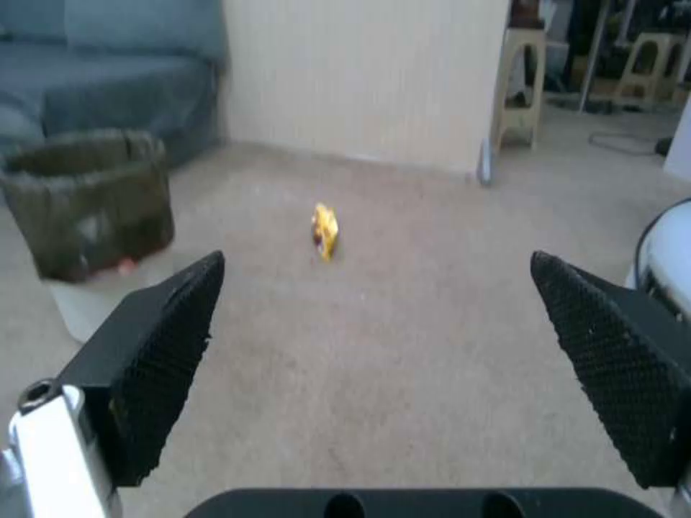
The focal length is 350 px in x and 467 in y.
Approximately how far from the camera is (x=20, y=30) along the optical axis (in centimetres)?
165.4

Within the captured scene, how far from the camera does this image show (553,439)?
53.6 cm

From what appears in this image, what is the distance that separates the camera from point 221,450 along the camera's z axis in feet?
1.65

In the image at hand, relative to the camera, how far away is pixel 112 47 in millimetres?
1476

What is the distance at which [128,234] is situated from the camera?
0.60 metres

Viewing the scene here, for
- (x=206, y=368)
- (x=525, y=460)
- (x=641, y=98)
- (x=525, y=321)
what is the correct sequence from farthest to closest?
(x=641, y=98), (x=525, y=321), (x=206, y=368), (x=525, y=460)

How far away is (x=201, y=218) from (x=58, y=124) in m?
0.40

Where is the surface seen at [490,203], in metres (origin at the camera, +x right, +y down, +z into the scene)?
(0.513, -0.153, 1.255)

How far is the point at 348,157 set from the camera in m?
1.61

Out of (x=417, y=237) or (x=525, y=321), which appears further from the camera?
(x=417, y=237)

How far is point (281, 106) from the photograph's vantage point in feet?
5.37

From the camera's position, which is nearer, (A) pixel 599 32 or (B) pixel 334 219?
(B) pixel 334 219

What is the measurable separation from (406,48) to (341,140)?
1.339 feet

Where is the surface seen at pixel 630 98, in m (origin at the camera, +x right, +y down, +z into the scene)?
(2.652, -1.131, 3.257)

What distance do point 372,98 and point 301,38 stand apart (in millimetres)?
358

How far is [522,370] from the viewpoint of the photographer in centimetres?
64.2

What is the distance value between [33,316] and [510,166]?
1693 millimetres

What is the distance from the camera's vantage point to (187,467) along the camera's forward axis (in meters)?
0.48

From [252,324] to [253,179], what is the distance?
756 mm

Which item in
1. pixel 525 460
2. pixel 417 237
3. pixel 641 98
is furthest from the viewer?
pixel 641 98

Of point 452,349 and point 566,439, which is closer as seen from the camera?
point 566,439

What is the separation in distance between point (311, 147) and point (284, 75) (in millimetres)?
267

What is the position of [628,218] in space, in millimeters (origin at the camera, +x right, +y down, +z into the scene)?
(974, -109, 1210)
